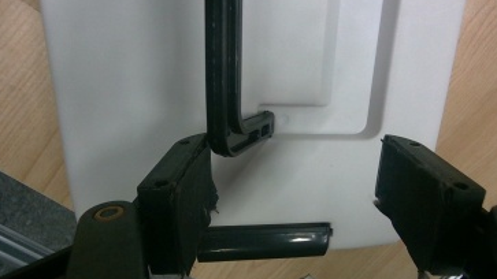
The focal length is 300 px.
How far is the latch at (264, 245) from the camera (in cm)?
15.9
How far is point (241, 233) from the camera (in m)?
0.148
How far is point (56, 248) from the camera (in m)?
0.806
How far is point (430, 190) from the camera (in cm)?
7.6
